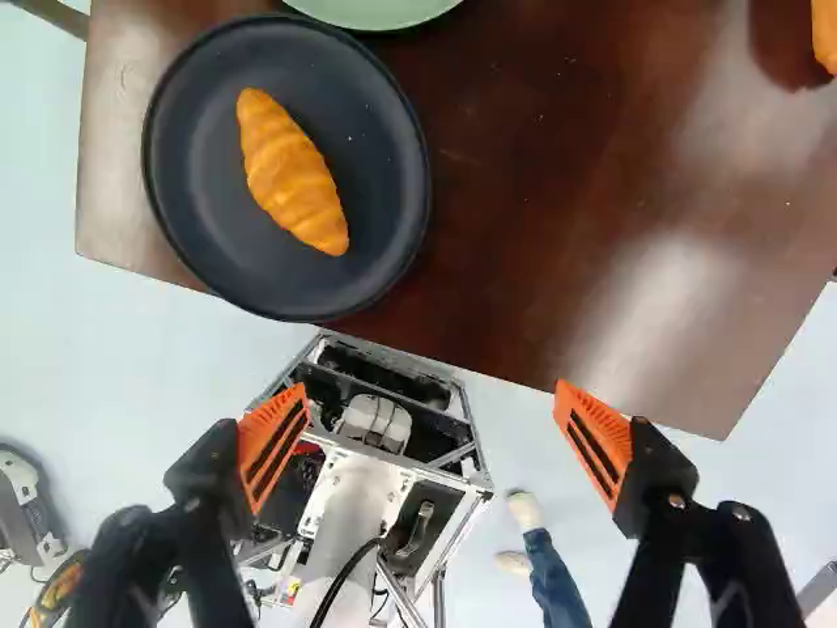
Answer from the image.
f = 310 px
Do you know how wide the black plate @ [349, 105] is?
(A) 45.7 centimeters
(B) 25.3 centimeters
B
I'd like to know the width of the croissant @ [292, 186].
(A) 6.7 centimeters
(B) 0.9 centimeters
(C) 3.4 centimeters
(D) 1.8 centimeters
A
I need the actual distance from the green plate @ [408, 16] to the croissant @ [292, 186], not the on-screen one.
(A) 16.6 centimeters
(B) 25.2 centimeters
A
